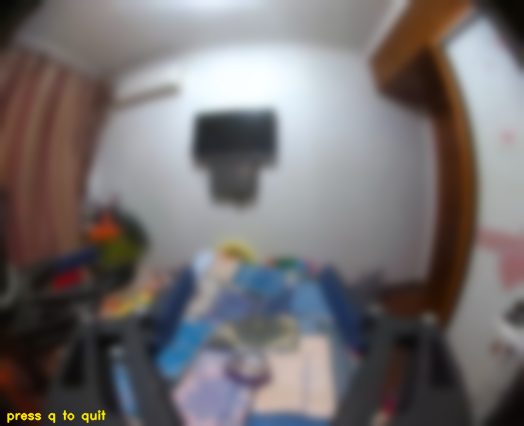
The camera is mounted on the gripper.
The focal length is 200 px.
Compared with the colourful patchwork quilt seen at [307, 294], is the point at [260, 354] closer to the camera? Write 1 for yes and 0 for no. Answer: 1
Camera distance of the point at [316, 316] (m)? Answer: 0.74
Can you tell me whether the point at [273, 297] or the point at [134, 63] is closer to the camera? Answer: point at [273, 297]
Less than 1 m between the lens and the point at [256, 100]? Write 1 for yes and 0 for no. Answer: 0
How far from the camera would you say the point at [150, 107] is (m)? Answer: 1.72
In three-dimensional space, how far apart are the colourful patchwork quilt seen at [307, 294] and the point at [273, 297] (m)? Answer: 0.16
